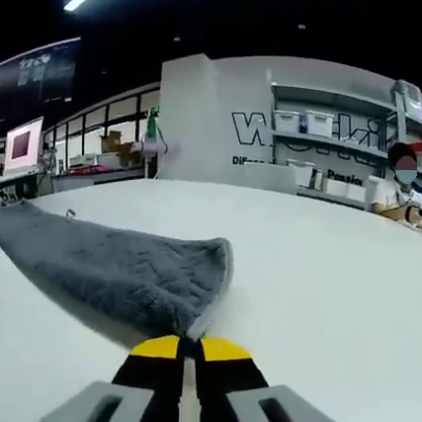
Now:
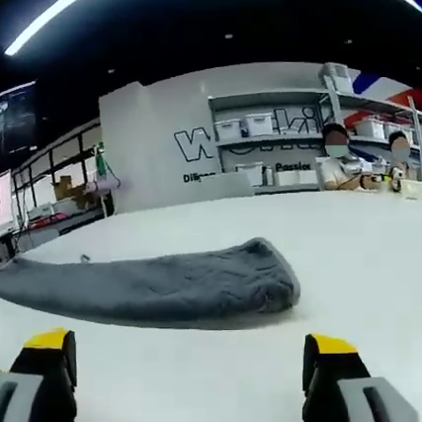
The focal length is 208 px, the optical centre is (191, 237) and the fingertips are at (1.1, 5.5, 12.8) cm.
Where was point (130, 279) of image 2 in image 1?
[77, 245]
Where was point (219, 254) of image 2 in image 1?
[174, 245]
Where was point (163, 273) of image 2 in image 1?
[107, 249]
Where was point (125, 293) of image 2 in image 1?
[60, 257]
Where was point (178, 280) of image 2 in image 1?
[111, 260]
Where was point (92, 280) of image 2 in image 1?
[54, 235]
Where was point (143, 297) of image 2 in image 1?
[65, 267]
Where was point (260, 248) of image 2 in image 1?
[217, 253]
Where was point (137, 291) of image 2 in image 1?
[71, 259]
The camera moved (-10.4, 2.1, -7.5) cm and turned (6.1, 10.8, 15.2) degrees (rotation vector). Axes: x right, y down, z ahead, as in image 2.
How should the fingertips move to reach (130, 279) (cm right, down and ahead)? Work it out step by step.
Match in image 1: (77, 245)
Lens distortion: too large to triangulate
Depth by eye ≈ 30.6 cm
Right of the camera ≈ -9.2 cm
Down from the camera ≈ 6.4 cm
From the fingertips = (right, down, depth) - fingertips = (-9.2, 6.4, 30.6) - (1.1, 5.5, 12.8) = (-10.3, 0.9, 17.8) cm
Between the fingers? no
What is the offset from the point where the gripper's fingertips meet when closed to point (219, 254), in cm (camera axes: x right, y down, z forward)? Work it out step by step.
Match in image 1: (174, 245)
Lens distortion: small
Without the rotation = (174, 245) rotated by (-6.1, -10.8, -15.2) degrees = (139, 278)
Parallax in x = 139 - 219 = -80 px
Pixels from centre = 139 - 191 = -52 px
Depth = (focal length * move right - pixels from centre * move ahead) / parallax = (208 * (-10.4) - (-52) * (-7.5)) / (-80) = (-2163.2 - 390) / (-80) = -2553.2 / (-80) = 31.9 cm
Right of the camera = (x - centre x) * depth / focal length = (219 - 191) * 31.9 / 208 = 4.3 cm
Down from the camera = (y - centre y) * depth / focal length = (254 - 237) * 31.9 / 208 = 2.6 cm
From the fingertips = (right, down, depth) - fingertips = (4.3, 2.6, 31.9) - (1.1, 5.5, 12.8) = (3.2, -2.9, 19.1) cm
Between the fingers? no
